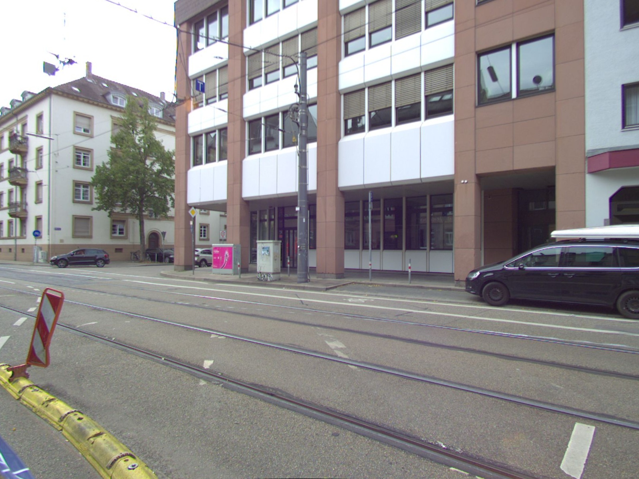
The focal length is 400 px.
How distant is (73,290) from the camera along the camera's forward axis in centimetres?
1393

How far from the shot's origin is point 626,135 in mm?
11230

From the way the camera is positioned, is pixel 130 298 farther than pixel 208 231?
No

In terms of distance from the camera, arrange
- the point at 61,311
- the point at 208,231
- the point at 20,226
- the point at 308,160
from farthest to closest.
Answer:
the point at 208,231, the point at 20,226, the point at 308,160, the point at 61,311

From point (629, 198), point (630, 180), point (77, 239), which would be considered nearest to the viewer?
point (630, 180)

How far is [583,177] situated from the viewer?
11.8 m

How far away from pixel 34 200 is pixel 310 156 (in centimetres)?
3297

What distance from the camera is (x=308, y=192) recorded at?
17.8 m

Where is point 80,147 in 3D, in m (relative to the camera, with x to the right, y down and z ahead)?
(-22.60, -8.41, 36.69)

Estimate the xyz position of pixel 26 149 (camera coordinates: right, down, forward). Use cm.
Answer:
(-2896, -864, 3833)

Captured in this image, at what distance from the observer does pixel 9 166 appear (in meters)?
42.1

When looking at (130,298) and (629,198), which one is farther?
(629,198)

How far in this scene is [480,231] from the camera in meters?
13.9

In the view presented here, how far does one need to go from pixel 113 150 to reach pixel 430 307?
126ft

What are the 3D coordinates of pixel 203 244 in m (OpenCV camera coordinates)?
(-14.46, 0.61, 48.87)

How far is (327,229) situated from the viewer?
56.2 ft

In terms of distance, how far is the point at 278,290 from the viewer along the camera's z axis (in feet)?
49.5

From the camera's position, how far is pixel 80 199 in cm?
3684

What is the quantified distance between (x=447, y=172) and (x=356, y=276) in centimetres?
667

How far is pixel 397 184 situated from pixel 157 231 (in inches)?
1360

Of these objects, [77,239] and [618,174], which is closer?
[618,174]

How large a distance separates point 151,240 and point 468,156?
122 feet

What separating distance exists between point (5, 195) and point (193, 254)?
1317 inches
